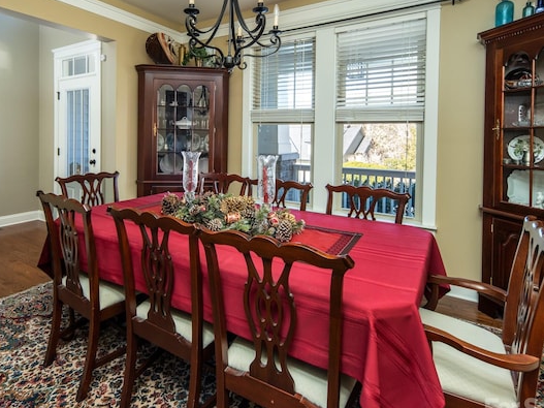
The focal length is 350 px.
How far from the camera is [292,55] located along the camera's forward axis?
12.1 ft

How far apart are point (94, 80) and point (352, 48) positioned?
3.33m

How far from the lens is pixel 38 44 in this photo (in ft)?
17.6

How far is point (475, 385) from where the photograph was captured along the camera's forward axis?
1216 millimetres

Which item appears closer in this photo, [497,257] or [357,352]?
[357,352]

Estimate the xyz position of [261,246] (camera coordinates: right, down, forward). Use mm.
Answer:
(-33, 131, 1085)

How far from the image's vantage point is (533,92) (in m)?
2.47

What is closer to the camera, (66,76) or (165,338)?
(165,338)

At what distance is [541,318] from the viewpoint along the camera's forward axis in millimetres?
1082

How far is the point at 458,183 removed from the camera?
118 inches

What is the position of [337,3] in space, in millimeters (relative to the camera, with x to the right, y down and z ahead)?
(610, -1889, 3402)

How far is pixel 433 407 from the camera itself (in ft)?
3.57

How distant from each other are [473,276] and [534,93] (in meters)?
1.45

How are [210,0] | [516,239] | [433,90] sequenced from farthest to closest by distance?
[210,0] > [433,90] > [516,239]

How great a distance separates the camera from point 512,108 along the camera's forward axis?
104 inches

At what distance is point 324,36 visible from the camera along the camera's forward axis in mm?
3448

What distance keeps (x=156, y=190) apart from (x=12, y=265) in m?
1.65

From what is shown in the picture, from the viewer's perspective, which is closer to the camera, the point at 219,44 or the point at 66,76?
the point at 219,44

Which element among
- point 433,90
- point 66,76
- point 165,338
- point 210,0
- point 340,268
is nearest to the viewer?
point 340,268

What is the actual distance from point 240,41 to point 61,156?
13.5 feet

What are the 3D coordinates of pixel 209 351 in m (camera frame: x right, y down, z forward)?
(-0.28, 0.64, 1.52)

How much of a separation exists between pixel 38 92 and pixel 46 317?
4.31m

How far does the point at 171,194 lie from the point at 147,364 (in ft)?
3.22
